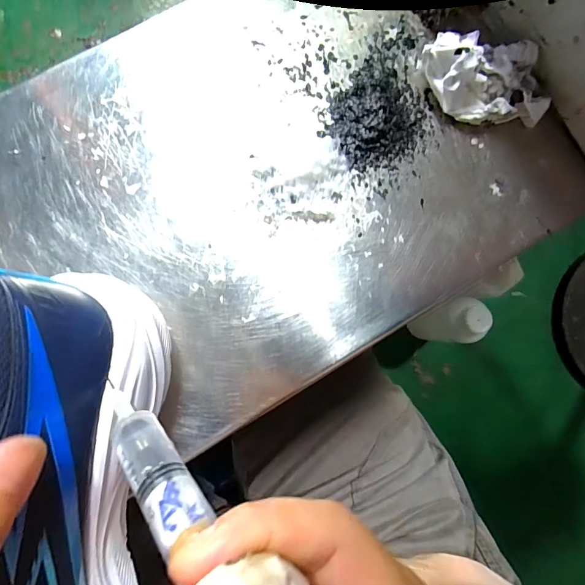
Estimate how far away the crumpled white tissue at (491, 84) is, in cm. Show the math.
Edges: (416, 64), (535, 64)
Actual size ≈ 7.0 cm
Size in pixels = 535 − 416 = 119 px
Focal length ≈ 400 px
Depth = focal length × actual size / size in pixels = 400 × 7.0 / 119 = 23.5 cm
